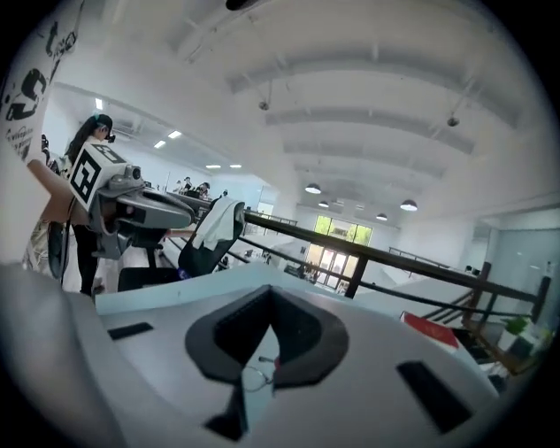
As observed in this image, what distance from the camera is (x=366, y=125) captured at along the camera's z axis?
2.696 metres

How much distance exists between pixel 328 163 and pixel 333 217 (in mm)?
2570

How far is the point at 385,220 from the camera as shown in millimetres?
5401

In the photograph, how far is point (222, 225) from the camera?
0.864 m

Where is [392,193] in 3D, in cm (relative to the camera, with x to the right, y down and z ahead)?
(491.2, -130.7, 480.8)

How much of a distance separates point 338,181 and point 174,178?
23.888ft

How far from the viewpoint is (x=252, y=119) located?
325.3 cm

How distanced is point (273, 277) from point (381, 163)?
5.200 metres

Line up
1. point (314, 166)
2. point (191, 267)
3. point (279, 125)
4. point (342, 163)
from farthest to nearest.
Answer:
point (314, 166)
point (342, 163)
point (279, 125)
point (191, 267)

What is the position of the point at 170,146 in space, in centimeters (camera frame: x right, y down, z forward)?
(-436.7, -311.1, 391.3)

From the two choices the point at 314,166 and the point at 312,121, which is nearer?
the point at 312,121

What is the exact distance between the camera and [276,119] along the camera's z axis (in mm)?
3351

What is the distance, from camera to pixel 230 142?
3.081 meters

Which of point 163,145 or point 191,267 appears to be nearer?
point 191,267

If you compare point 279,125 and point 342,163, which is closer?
point 279,125

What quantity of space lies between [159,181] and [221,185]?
2752 millimetres

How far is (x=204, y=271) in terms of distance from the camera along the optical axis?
0.799 meters

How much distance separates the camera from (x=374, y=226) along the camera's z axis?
562.2 cm

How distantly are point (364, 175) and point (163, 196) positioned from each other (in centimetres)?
613.3

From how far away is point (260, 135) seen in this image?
3.820 meters

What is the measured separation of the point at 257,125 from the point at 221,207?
12.844 feet

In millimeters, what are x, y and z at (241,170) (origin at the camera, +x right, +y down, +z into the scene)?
(-1824, -2529, 5870)

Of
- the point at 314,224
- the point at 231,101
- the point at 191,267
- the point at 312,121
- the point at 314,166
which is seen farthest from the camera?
the point at 314,224
